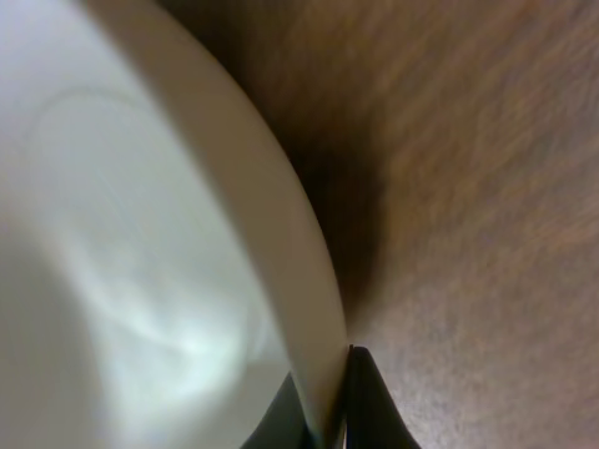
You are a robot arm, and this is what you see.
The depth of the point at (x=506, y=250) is 0.089m.
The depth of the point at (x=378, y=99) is 0.089m.
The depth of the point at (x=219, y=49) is 0.102m.
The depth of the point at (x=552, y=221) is 0.083m.
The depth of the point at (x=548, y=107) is 0.075m.
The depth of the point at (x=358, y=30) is 0.085m.
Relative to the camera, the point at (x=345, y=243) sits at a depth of 0.108m.
